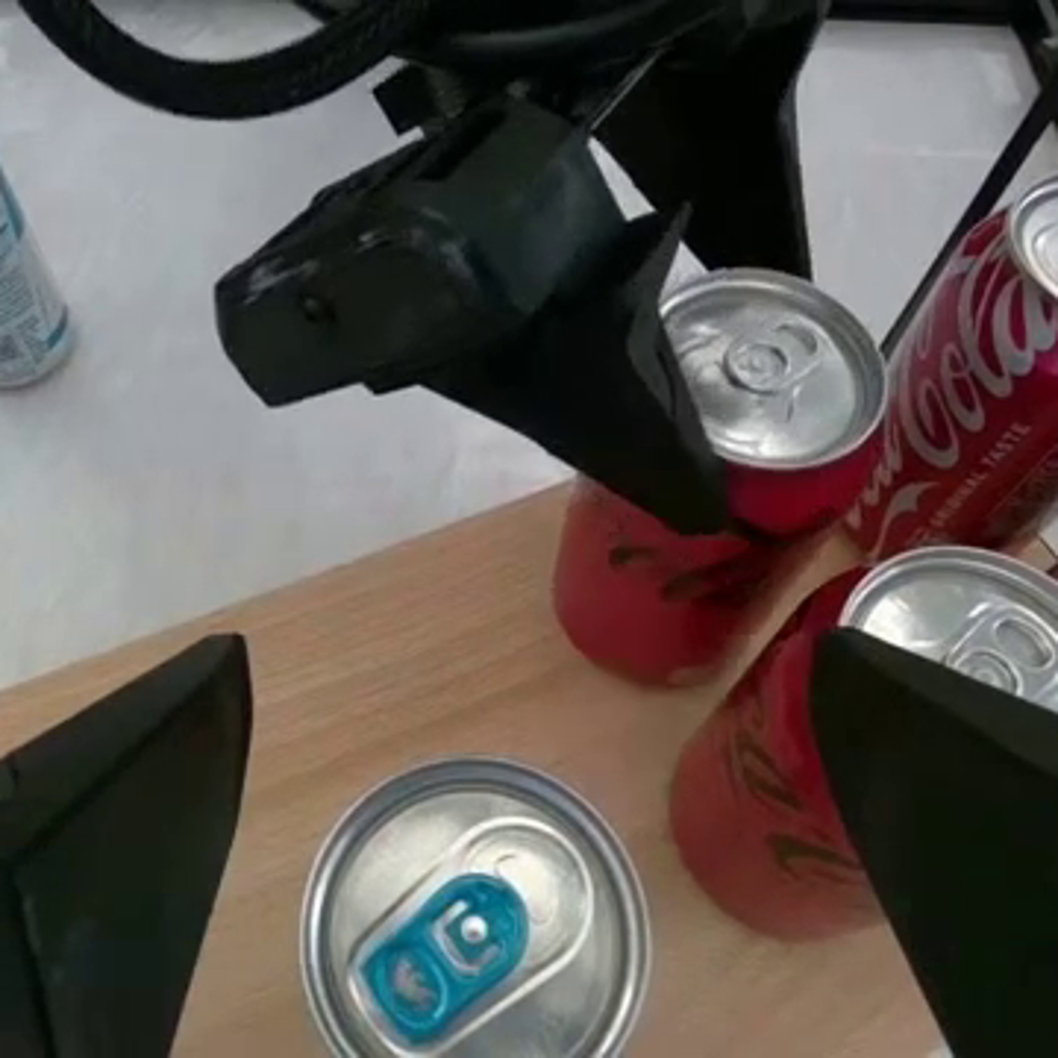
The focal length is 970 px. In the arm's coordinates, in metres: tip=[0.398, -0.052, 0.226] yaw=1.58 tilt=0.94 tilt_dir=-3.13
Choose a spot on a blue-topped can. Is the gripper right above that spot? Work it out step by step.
Blue-topped can: pixel (474, 930)
Going straight down, the gripper lands at: (505, 809)
Error right in the picture ~ -0.005 m
Error up in the picture ~ -0.017 m
Picture right, in the arm's axes = (cos(yaw), sin(yaw)) = (cos(1.58), sin(1.58)) = (-0.009, 1.000)
Picture up, in the arm's axes = (-sin(yaw), cos(yaw)) = (-1.000, -0.009)
Move = error right * picture right + error up * picture up = -0.005 * (-0.009, 1.000) + (-0.017) * (-1.000, -0.009) = (0.017, -0.005) m
Target = tip + move = (0.398, -0.052) + (0.017, -0.005) = (0.415, -0.057) m
Length of the move = sqrt(0.017**2 + (-0.005)**2) = 0.018 m
Lined up (within 0.02 m)? 0.018 < 0.02, so yes
